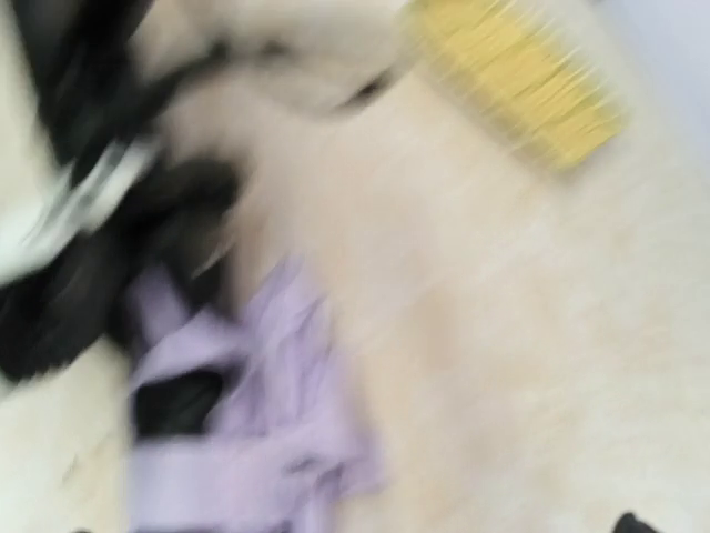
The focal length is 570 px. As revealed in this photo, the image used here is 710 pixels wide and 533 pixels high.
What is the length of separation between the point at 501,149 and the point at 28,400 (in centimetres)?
39.0

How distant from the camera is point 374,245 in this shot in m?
0.365

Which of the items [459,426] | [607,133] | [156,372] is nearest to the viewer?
[156,372]

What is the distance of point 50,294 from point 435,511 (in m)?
0.220

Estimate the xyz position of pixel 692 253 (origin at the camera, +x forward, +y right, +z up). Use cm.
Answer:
(48.1, 32.2, 1.2)

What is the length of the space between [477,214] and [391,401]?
166 mm

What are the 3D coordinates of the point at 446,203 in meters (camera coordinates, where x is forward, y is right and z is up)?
(0.406, 0.070, 0.046)

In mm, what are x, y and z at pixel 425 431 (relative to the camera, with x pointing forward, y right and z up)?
(308, 43, -92)

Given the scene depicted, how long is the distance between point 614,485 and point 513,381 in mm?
95

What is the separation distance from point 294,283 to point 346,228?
0.191 ft

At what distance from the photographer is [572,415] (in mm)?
344

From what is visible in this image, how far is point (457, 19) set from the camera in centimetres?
51.8

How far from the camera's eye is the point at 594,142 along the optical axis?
0.474 m

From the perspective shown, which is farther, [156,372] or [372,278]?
[372,278]

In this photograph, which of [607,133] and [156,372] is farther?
[607,133]

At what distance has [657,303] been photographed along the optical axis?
42.7cm

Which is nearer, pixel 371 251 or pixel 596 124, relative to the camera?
pixel 371 251

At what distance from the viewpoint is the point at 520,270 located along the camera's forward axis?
0.395 m

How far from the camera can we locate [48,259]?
16.4 centimetres

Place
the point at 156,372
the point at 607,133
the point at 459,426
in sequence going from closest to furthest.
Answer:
the point at 156,372 → the point at 459,426 → the point at 607,133

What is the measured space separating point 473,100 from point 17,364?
1.378ft

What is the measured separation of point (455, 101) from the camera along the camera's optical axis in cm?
47.3

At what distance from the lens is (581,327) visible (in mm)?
387
